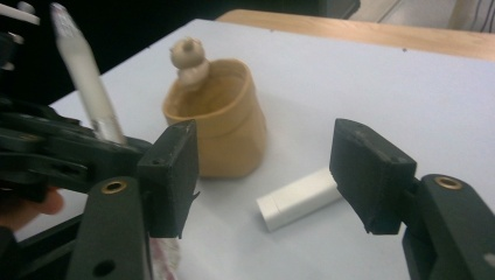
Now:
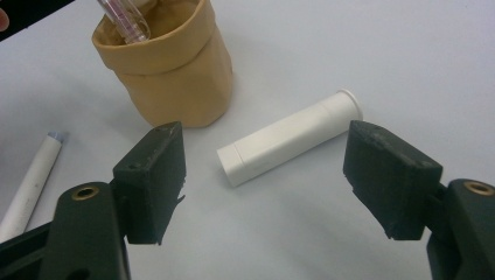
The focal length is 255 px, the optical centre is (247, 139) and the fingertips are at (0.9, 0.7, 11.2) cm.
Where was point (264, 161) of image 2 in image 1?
[297, 210]
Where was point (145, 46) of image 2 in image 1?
[207, 120]
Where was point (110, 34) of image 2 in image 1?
[177, 107]
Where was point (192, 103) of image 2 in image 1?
[235, 158]
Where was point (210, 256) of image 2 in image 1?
out of view
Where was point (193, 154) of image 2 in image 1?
[232, 200]
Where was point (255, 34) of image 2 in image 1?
[284, 93]
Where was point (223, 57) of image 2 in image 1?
[260, 119]
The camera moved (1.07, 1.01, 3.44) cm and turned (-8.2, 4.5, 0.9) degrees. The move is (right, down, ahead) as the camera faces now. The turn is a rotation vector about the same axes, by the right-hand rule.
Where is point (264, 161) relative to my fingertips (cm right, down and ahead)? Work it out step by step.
Match in image 1: (297, 210)
Lens distortion: small, but there's too little parallax to triangulate reliably
Depth ≈ 14.8 cm
Right of the camera = (x - centre x) * depth / focal length = (264 - 247) * 14.8 / 255 = 1.0 cm
Down from the camera = (y - centre y) * depth / focal length = (161 - 139) * 14.8 / 255 = 1.3 cm
Offset = (right, down, depth) - fingertips = (1.0, 1.3, 14.8) - (0.9, 0.7, 11.2) = (0.1, 0.6, 3.6) cm
Between the fingers? no
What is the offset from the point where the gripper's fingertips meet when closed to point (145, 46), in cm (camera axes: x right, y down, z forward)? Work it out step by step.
Match in image 1: (207, 120)
Lens distortion: small
Without the rotation = (207, 120) rotated by (8.2, -4.5, -0.9) degrees = (184, 83)
Shift in x = 184 - 145 = 39 px
Pixels from centre = 184 - 247 = -63 px
Depth = (focal length * move right - pixels from centre * move ahead) / shift = (255 * 1.07 - (-63) * 3.44) / 39 = (272.85 - (-216.72)) / 39 = 489.57 / 39 = 12.6 cm
Right of the camera = (x - centre x) * depth / focal length = (145 - 247) * 12.6 / 255 = -5.0 cm
Down from the camera = (y - centre y) * depth / focal length = (46 - 139) * 12.6 / 255 = -4.6 cm
Offset = (right, down, depth) - fingertips = (-5.0, -4.6, 12.6) - (0.9, 0.7, 11.2) = (-5.9, -5.3, 1.4) cm
Between the fingers? no
